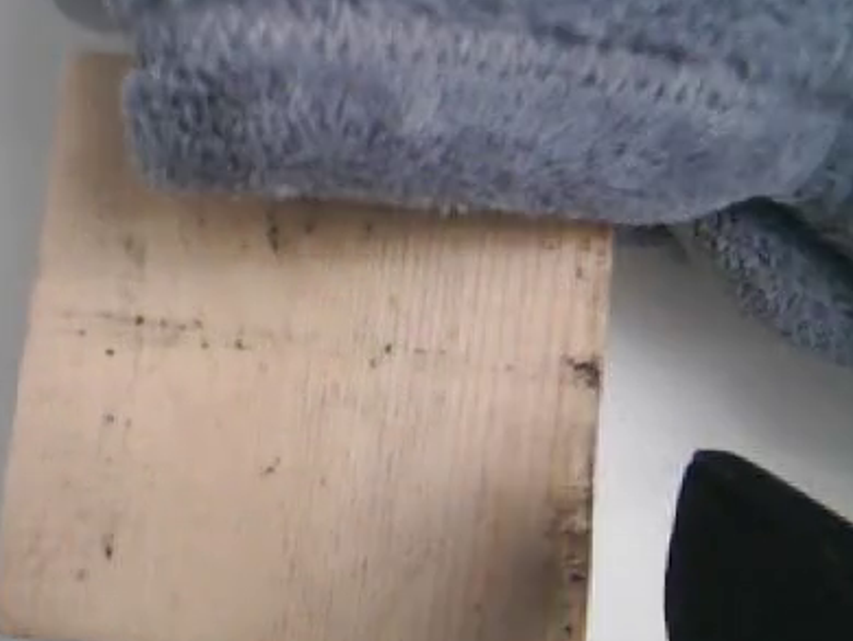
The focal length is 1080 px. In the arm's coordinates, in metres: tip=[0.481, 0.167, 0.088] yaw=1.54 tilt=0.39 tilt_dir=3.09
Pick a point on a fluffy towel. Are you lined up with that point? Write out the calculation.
Fluffy towel: at (694, 16)
Going straight down, the gripper lands at: (307, 573)
Error right in the image ≈ 0.043 m
Error up in the image ≈ 0.065 m
Image right, in the arm's axes = (cos(yaw), sin(yaw)) = (cos(1.54), sin(1.54)) = (0.031, 1.000)
Image up, in the arm's axes = (-sin(yaw), cos(yaw)) = (-1.000, 0.031)
Move = error right × image right + error up × image up = 0.043 × (0.031, 1.000) + 0.065 × (-1.000, 0.031) = (-0.064, 0.045) m
New position = tip + move = (0.481, 0.167) + (-0.064, 0.045) = (0.417, 0.212) m
Distance to move = √((-0.064)² + 0.045²) = 0.078 m
Lined up (within 0.02 m)? 0.078 ≥ 0.02, so no
